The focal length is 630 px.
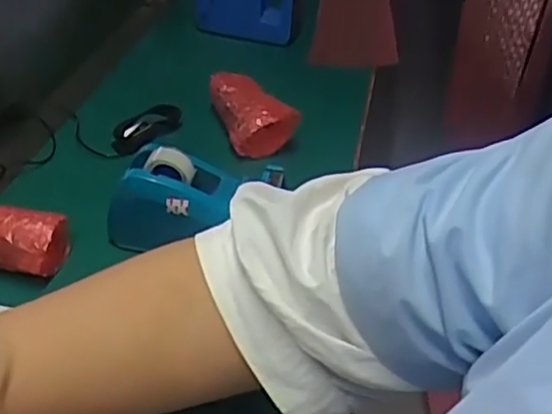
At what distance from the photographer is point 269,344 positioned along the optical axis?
30.0 centimetres

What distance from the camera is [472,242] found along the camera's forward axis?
24.9 centimetres

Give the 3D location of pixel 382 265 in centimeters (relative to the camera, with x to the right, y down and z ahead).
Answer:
(4.4, 2.5, 26.5)

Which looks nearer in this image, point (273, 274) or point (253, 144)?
point (273, 274)

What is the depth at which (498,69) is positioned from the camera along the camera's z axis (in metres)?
0.855

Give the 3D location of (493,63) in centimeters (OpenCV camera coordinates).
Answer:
(28.4, -18.8, 84.7)

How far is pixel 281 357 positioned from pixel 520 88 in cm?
73.4

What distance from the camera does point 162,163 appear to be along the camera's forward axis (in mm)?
470

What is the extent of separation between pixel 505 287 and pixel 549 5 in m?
0.744

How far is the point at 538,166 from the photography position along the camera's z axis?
249mm

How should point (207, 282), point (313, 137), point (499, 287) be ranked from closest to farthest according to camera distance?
1. point (499, 287)
2. point (207, 282)
3. point (313, 137)

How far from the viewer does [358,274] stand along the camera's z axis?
0.278m

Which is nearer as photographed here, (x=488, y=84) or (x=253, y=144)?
(x=253, y=144)

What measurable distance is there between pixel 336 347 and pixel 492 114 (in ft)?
2.339

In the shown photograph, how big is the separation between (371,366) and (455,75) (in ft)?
2.155

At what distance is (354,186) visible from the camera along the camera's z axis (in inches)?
12.64

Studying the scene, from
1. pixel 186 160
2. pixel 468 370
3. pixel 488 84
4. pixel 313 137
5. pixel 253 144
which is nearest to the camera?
pixel 468 370

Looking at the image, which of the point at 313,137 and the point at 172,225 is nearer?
the point at 172,225

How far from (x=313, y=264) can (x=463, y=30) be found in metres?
0.667

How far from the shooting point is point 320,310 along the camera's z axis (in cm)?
29.0

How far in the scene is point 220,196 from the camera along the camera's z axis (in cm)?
49.1

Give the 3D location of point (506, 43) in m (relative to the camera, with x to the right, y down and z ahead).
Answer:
(0.295, -0.209, 0.832)

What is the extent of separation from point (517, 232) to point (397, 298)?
5.4 cm
